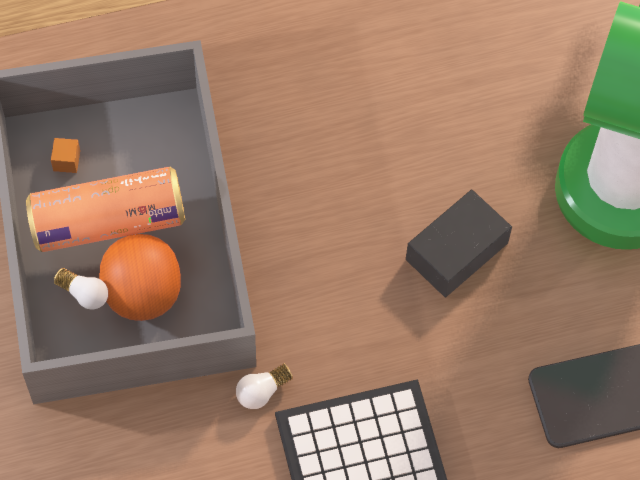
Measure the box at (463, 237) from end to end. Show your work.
Actual size ≈ 8.7 cm
Edges: (422, 274), (494, 211)
Size in the image = √((494 − 422)² + (274 − 211)²) = 96 px
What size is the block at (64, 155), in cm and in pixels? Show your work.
Actual size ≈ 3.0 cm
Edges: (64, 171), (66, 139)
Size in the image = √((66 − 64)² + (171 − 139)²) = 32 px
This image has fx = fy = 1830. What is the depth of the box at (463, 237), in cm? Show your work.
Depth = focal length × actual size / size in the image = 1830 × 8.7 / 96 = 165.8 cm
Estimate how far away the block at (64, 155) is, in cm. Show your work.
Depth = focal length × actual size / size in the image = 1830 × 3.0 / 32 = 171.6 cm
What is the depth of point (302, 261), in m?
1.685
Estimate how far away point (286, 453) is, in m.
1.591
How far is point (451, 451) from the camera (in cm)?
160.8
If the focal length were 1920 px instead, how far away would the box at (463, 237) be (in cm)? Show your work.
Depth = focal length × actual size / size in the image = 1920 × 8.7 / 96 = 174.0 cm
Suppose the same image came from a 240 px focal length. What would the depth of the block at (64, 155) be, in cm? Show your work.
Depth = focal length × actual size / size in the image = 240 × 3.0 / 32 = 22.5 cm
